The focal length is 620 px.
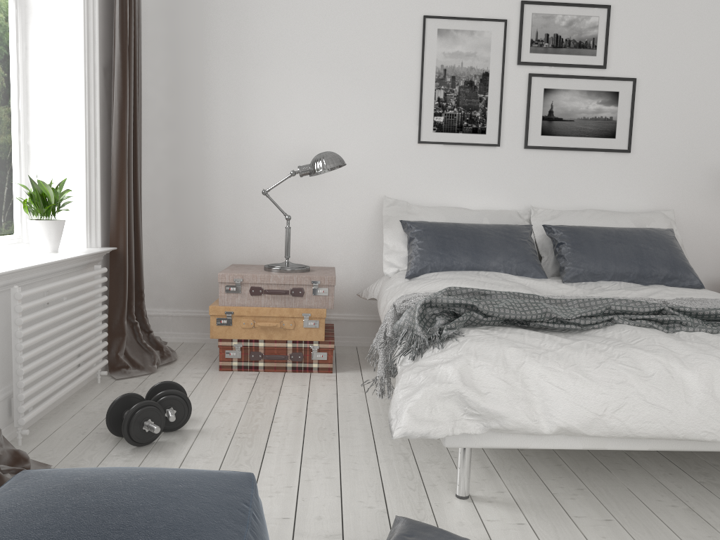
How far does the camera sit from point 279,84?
4021 millimetres

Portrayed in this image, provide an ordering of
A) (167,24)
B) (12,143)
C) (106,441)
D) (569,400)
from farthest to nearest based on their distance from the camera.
1. (167,24)
2. (12,143)
3. (106,441)
4. (569,400)

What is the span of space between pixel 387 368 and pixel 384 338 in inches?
4.9

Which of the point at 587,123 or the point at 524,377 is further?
the point at 587,123

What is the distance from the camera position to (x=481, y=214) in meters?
3.92

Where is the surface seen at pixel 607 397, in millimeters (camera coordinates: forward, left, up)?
(1892, -750, -387)

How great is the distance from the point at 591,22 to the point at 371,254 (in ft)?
6.86

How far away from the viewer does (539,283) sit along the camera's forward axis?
3396mm

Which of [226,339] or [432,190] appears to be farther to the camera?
[432,190]

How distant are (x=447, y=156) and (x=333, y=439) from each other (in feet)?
7.37

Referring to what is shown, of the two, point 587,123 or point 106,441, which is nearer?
point 106,441

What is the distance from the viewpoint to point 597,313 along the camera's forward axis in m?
2.38

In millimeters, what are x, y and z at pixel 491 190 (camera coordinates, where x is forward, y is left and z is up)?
(4164, -880, 533)

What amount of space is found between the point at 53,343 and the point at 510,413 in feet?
6.07

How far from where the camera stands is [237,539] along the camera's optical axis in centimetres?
110

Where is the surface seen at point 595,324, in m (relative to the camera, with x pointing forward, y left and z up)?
(2.36, -0.89, -0.21)

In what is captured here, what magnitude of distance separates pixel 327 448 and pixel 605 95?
3.05m

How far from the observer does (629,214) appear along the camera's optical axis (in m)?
3.99

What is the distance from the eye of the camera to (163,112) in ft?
13.1

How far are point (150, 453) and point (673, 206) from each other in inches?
144

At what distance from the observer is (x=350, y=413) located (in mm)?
2870

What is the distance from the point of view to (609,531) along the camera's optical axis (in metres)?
1.89

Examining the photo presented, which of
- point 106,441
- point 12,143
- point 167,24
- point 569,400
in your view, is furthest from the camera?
point 167,24
